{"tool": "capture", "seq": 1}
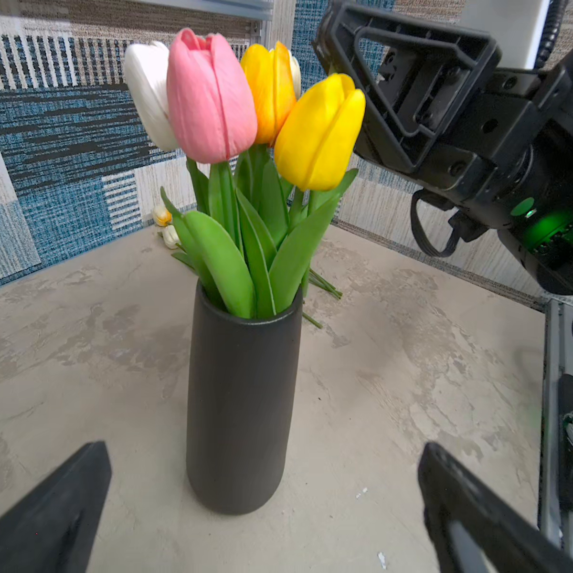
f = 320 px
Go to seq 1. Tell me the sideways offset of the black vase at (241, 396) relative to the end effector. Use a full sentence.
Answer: For the fingers to line up with the black vase at (241, 396), the hand should shift 10 mm to the left.
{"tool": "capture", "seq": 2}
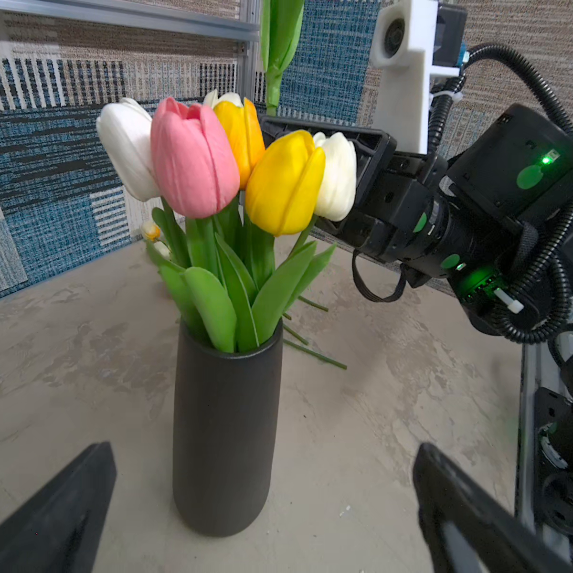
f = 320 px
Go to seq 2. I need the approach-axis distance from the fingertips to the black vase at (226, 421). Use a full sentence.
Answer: Measured along the approach axis, the fingertips are short of the black vase at (226, 421) by 90 mm.
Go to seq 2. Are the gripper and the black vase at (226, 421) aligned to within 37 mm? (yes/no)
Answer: No
